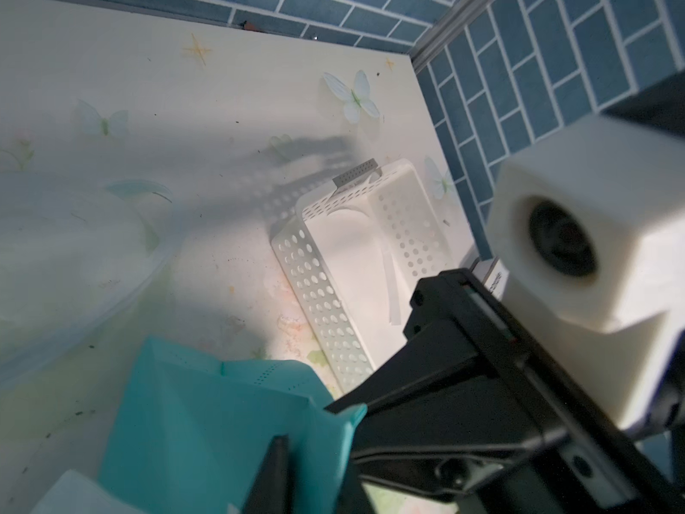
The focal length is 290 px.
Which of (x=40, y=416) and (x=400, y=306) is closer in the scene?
(x=40, y=416)

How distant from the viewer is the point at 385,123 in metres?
0.534

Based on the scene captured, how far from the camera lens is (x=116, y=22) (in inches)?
11.13

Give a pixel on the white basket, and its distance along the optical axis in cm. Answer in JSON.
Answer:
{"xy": [305, 276], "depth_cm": 30.9}

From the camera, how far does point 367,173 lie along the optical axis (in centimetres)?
34.9

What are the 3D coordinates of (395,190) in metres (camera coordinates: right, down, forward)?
(0.071, -0.086, 0.425)

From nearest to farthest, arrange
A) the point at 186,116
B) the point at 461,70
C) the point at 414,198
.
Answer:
the point at 186,116, the point at 414,198, the point at 461,70

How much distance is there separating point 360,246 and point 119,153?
0.985 ft

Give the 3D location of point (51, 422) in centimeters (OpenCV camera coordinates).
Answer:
(-21.9, 11.6, 18.3)

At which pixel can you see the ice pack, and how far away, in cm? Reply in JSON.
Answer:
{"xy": [20, 267], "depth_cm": 19.3}

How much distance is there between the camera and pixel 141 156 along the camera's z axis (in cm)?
26.7

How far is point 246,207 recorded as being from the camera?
0.325m

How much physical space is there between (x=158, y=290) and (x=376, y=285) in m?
0.282

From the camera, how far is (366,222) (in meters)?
0.443

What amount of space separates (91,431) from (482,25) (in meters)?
0.775

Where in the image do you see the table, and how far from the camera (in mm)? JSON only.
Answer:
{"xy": [215, 111], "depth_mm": 330}

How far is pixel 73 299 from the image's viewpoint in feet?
0.683

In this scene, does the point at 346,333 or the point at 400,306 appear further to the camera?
the point at 400,306

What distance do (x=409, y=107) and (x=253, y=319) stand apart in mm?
498

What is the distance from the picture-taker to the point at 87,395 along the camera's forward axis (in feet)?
0.655
